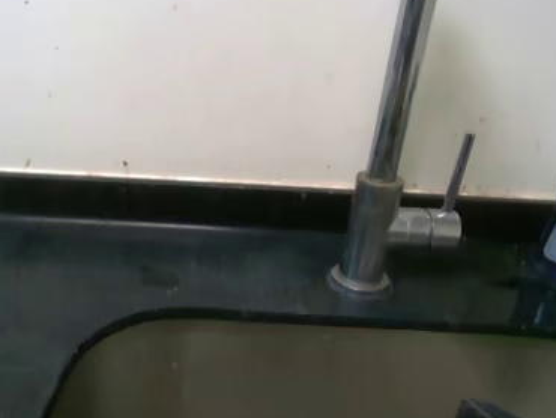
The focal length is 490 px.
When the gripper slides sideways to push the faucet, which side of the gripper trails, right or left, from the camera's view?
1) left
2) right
1) left

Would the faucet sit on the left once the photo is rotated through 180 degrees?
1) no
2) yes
2) yes

